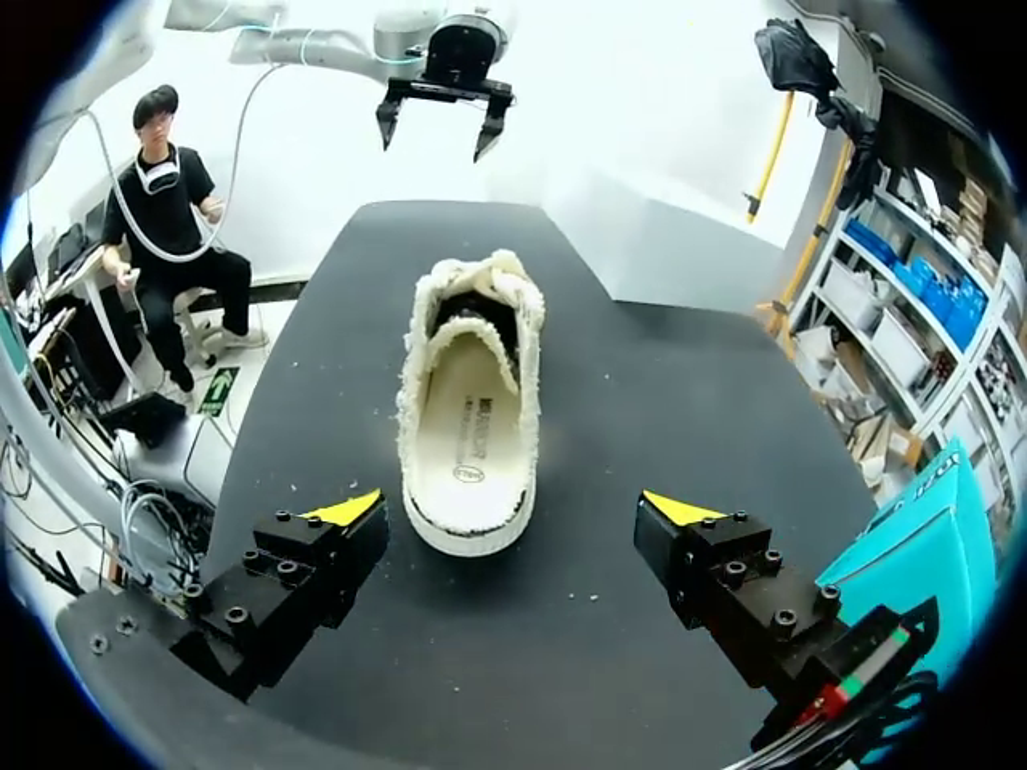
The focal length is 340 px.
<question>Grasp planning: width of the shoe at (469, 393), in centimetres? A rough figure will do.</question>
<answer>8</answer>
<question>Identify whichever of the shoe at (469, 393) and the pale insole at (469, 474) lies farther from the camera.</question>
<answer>shoe</answer>
